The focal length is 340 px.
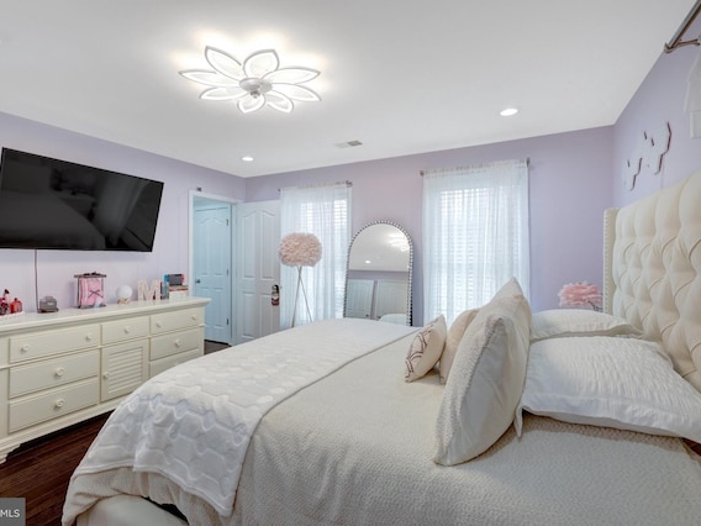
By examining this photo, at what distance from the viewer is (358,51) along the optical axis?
1.89 meters

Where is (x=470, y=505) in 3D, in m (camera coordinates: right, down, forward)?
(0.29, 0.59, 0.84)

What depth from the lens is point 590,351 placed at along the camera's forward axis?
124 centimetres

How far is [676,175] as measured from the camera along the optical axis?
179cm

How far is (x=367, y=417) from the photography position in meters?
1.19

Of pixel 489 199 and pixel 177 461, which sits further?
pixel 489 199

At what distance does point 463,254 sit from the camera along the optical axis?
11.6ft

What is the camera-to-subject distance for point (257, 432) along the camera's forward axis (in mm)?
1188

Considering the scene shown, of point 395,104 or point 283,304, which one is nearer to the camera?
point 395,104

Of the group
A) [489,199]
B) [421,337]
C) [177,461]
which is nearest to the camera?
[177,461]

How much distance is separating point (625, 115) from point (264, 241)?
13.0 ft

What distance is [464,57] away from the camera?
6.50 ft

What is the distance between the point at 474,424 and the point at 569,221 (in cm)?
289

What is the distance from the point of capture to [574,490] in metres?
0.83

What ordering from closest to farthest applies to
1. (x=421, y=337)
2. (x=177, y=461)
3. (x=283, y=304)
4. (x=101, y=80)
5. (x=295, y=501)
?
(x=295, y=501), (x=177, y=461), (x=421, y=337), (x=101, y=80), (x=283, y=304)

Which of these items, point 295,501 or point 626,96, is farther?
point 626,96

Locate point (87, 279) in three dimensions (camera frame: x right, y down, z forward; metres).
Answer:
(-2.33, 0.15, 2.93)

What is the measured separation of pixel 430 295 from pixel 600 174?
5.98 feet

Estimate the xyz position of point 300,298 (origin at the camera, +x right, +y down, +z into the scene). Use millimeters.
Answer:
(-660, 460, 4461)

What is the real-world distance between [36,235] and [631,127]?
450 centimetres

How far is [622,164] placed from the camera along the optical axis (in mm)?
2751

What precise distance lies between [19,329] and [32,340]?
13 centimetres

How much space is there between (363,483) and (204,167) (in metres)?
4.23
